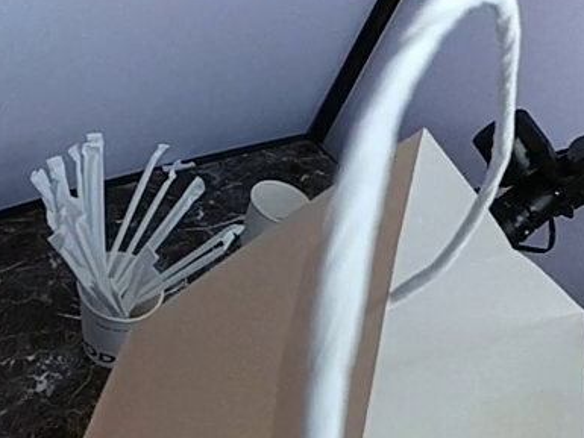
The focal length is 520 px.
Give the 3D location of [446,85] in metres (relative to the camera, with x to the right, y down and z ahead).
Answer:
(0.290, -0.257, 0.940)

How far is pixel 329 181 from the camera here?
99.1 cm

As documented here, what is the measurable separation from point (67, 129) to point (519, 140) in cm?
57.0

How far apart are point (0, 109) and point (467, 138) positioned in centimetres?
78.2

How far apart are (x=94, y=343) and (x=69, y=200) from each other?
0.190 m

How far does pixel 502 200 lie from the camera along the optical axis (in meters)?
0.547

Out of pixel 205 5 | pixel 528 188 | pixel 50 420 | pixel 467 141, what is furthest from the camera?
pixel 467 141

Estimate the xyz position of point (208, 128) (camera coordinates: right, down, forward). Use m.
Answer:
(-0.146, -0.158, 0.891)

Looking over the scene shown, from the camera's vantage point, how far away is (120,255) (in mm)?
520

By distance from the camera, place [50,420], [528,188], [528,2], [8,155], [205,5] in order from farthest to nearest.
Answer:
1. [528,2]
2. [205,5]
3. [8,155]
4. [528,188]
5. [50,420]

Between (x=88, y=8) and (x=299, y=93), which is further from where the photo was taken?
(x=299, y=93)

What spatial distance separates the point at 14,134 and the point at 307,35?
528 millimetres

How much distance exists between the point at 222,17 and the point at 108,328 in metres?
0.474

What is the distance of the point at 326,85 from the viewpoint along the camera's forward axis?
105.8 centimetres

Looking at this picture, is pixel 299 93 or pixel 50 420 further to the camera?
pixel 299 93

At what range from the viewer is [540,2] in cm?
77.7

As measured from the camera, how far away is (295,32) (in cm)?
86.9

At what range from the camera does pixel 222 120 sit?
35.40 inches

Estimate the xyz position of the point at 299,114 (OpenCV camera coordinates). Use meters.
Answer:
(0.014, -0.217, 1.067)

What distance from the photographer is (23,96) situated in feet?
1.886

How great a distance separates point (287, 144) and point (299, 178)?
102 mm

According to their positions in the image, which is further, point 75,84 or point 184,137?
point 184,137

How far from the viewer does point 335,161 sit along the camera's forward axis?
3.760 ft
